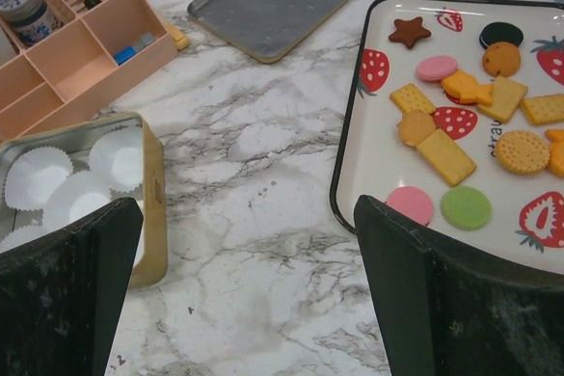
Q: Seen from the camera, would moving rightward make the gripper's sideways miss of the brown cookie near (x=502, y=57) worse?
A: No.
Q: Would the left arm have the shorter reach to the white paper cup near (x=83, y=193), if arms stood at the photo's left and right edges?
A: Yes.
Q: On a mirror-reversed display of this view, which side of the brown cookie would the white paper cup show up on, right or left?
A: Right.
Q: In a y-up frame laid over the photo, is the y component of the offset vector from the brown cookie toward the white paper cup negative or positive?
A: Negative.
